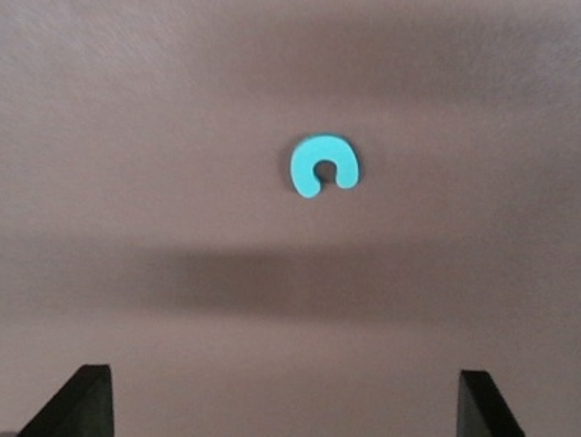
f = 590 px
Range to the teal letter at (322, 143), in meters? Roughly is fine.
0.21
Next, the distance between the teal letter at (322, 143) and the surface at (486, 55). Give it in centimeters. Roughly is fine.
7
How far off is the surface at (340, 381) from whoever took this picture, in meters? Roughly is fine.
0.25
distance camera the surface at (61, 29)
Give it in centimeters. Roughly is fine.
20
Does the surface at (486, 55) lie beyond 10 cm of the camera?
yes
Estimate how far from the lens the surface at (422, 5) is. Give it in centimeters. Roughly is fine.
20
